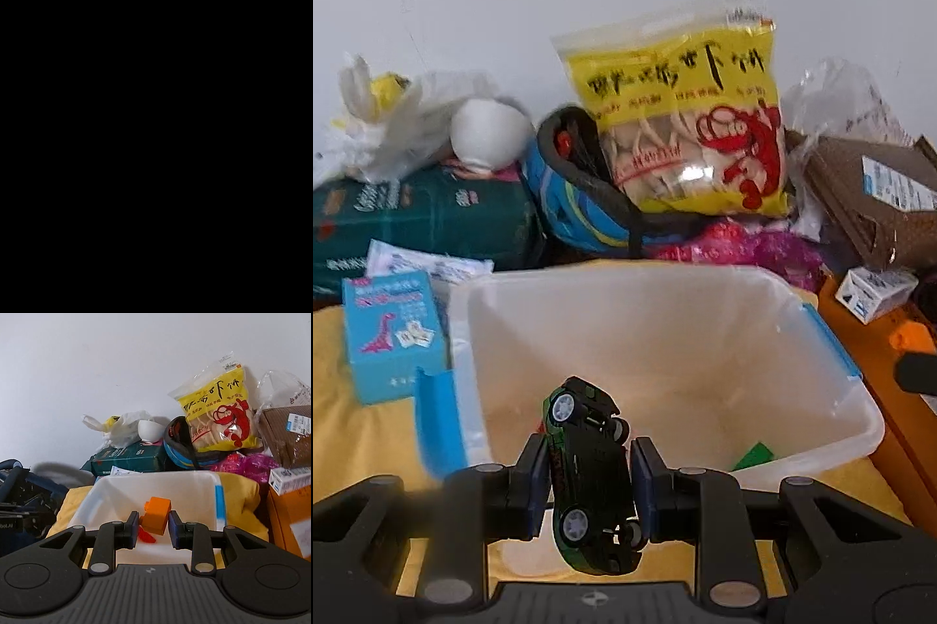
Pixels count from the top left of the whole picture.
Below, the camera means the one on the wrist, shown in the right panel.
Query: Given 400 millimetres, is pixel (800,282) nearer the camera than that? Yes or no?
Result: No
Query: the depth at the yellow snack bag at (682,116) in mm?
Result: ~521 millimetres
Query: Is the brown parcel at (898,201) less than 1000 millimetres from the camera? Yes or no?
Result: Yes
Query: Could you work out the distance between the white bowl at (486,131) and the yellow snack bag at (682,116) in mm?
Result: ~218 millimetres
Query: The dark green toy car at (590,481) and the blue card box at (393,331): which is further from the camera?
Result: The blue card box
Query: Where along the depth axis is the dark green pack at (414,227), counting from the camera in mm?
Result: ~446 millimetres
